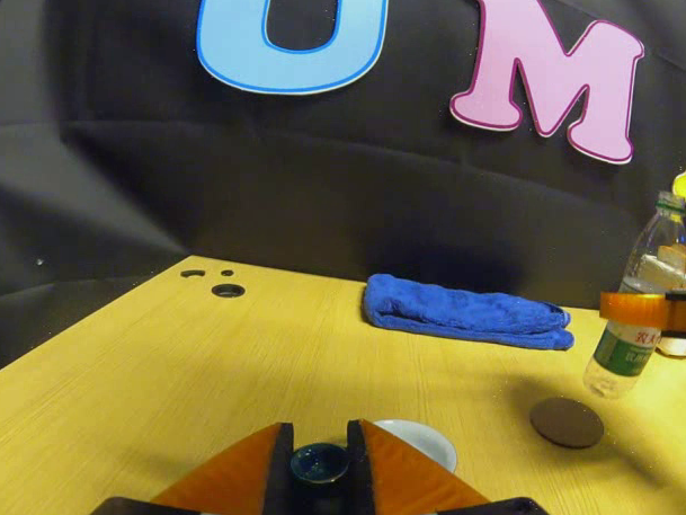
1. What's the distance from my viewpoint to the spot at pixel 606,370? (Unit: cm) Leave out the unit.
24.6
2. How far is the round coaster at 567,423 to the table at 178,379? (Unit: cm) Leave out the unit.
42.7
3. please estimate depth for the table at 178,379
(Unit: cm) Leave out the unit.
32.7
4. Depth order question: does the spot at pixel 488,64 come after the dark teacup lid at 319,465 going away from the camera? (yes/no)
Yes
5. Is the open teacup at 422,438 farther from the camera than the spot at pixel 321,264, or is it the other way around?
spot at pixel 321,264
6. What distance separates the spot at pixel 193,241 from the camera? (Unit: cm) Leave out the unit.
63.7
